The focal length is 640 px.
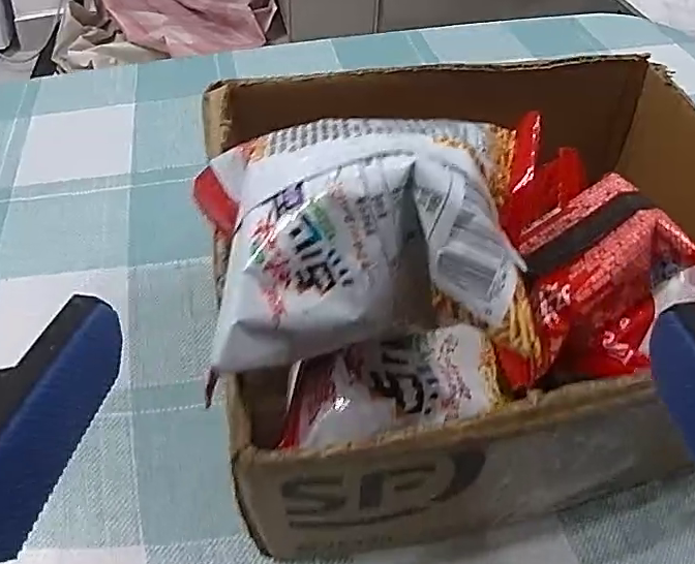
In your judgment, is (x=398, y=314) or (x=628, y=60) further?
(x=628, y=60)

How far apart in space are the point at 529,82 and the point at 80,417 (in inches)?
9.14

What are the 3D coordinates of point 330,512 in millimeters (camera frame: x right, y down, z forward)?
(-6, 68, 178)

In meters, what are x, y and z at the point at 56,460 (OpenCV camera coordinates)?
(-0.043, 0.029, 0.087)

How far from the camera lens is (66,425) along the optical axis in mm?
90

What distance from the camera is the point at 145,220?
34.5cm

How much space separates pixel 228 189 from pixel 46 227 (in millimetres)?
211

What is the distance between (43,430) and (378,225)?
0.084m

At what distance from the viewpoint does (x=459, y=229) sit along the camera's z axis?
140 millimetres

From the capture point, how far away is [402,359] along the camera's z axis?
0.173 meters

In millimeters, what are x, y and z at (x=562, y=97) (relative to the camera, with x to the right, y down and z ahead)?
(98, -81, 269)

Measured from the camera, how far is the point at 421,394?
0.172 m

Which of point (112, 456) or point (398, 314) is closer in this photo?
point (398, 314)

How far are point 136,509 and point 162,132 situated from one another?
0.253m

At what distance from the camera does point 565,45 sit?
47.3cm

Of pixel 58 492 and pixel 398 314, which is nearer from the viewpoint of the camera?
pixel 398 314

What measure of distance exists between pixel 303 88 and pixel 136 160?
175 mm

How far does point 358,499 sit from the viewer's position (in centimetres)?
17.1

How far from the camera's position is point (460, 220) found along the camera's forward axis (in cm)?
14.0

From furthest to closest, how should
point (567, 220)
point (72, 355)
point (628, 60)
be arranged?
point (628, 60), point (567, 220), point (72, 355)

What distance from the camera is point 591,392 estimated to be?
152 mm

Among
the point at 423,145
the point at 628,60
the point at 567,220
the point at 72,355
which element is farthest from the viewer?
the point at 628,60
